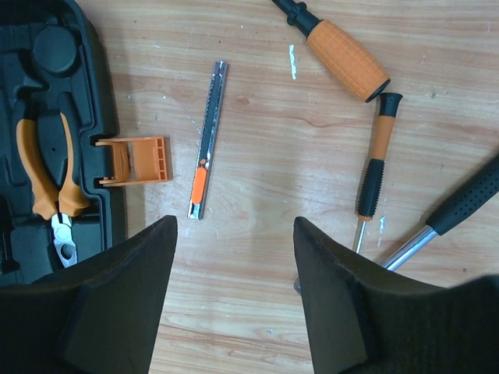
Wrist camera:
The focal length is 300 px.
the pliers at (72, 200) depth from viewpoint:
22.5 cm.
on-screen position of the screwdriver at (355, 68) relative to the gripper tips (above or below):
Above.
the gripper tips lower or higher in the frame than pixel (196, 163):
Lower.
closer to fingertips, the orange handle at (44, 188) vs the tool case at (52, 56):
The orange handle.
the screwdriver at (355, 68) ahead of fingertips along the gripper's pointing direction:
11.0 cm.
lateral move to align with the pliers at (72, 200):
Left: 12.4 cm.
